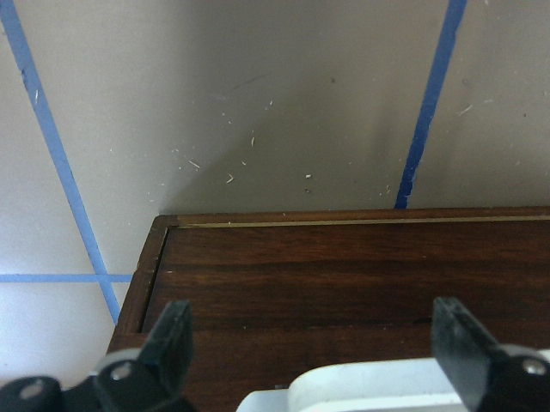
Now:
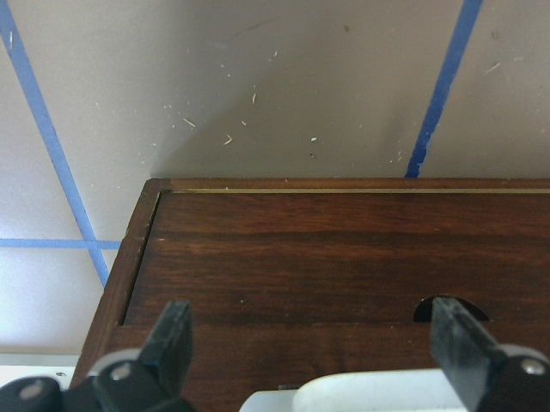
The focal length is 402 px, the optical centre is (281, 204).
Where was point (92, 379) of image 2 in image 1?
on the gripper
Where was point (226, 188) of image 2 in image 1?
[229, 222]
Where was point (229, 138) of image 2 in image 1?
[231, 177]
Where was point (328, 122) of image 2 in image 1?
[321, 160]
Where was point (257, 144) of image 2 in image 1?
[256, 182]
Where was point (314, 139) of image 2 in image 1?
[308, 176]
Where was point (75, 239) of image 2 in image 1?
[87, 273]
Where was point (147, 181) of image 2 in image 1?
[156, 218]
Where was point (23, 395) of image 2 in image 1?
on the gripper
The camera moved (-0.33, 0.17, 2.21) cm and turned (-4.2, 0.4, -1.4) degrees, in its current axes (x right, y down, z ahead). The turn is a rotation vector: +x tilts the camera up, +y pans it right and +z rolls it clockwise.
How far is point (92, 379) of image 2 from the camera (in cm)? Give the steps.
Same point in image 1: it moves with the camera, so can't triangulate
Depth ≈ 9.5 cm
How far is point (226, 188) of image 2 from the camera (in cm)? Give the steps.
Same point in image 1: (229, 222)
Lens distortion: small
Corrected for the turn = (229, 222) rotated by (4.2, -0.4, 1.4) degrees = (226, 191)
Disparity in y = 191 - 188 = 3 px, too small to triangulate
Depth ≈ 26.7 cm
